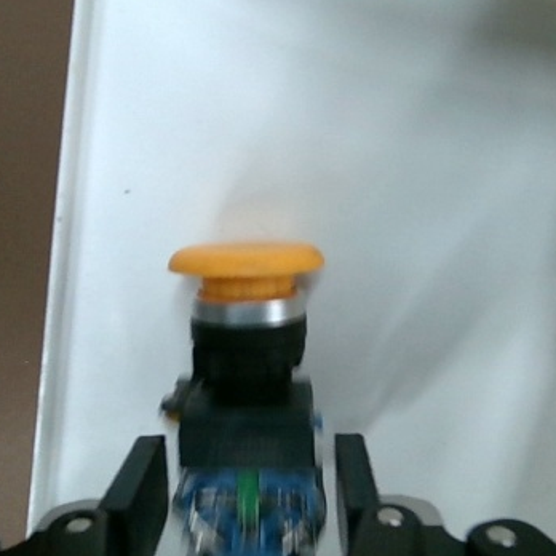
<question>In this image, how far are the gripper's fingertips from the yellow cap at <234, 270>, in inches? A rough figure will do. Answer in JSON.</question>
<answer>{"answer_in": 2}</answer>
